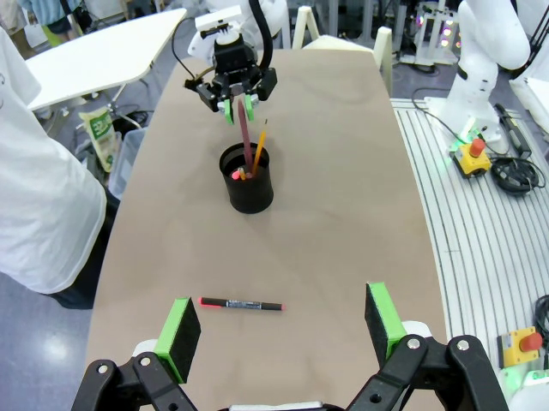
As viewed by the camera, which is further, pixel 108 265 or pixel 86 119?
pixel 86 119

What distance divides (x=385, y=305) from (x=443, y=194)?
0.71 m

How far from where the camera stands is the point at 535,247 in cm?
60.7

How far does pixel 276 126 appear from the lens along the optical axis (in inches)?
26.72

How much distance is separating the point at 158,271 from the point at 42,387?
5.139ft

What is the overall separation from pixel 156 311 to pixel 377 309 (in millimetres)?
450

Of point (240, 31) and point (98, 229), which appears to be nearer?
point (240, 31)

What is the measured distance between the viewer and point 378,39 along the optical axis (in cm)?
103.3

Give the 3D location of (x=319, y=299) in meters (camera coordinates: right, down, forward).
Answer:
(0.065, 0.135, 0.471)

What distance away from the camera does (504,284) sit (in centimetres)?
57.4

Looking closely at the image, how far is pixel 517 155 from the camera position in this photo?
0.76 metres

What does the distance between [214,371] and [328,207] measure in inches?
13.36

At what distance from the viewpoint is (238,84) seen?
1.590ft

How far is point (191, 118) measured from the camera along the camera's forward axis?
71.4 cm

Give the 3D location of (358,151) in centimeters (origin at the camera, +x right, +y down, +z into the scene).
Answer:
(16.6, -12.7, 62.4)

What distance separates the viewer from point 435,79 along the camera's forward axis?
2.26m

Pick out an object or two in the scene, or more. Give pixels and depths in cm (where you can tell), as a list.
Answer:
- black mesh pen holder [249, 186]
- orange-yellow pencil [260, 144]: 48.3 cm
